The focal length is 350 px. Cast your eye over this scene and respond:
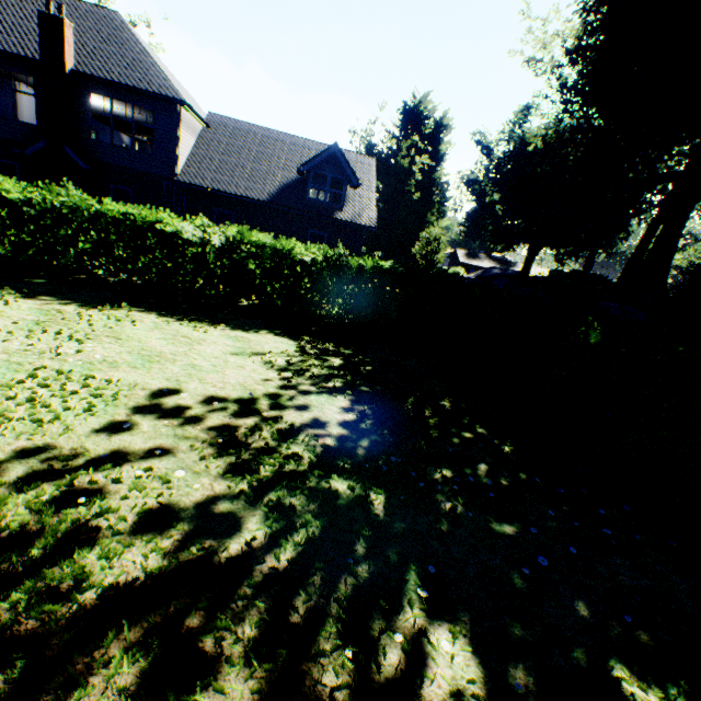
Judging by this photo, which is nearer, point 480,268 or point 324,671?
point 324,671

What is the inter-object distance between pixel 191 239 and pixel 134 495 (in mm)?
7791

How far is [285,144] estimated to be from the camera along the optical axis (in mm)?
21484

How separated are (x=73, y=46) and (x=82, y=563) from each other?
22296 mm

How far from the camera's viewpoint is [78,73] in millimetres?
15570

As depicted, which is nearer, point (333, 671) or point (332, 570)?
point (333, 671)

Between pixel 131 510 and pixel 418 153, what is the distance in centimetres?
5791

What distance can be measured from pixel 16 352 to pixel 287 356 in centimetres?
462

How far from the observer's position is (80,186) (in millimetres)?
16859

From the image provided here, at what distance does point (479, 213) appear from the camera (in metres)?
64.4

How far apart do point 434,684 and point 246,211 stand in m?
19.9

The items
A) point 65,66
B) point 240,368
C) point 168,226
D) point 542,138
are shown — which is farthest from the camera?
point 542,138

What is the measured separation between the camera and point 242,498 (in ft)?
12.4

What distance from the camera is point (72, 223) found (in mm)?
9203

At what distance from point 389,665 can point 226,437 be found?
313cm

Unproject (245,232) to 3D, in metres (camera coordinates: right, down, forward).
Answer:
(-3.00, -3.37, 10.04)

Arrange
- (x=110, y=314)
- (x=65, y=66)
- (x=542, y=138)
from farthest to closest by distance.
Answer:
(x=542, y=138) → (x=65, y=66) → (x=110, y=314)

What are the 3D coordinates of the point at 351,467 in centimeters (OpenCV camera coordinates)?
(1, 155, 464)

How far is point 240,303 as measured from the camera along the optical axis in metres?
11.6

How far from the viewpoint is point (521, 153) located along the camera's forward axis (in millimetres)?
52719

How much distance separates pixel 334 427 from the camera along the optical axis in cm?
556

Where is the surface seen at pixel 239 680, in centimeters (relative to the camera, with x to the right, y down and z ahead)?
(-74, 221, 235)

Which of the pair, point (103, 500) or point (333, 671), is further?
point (103, 500)
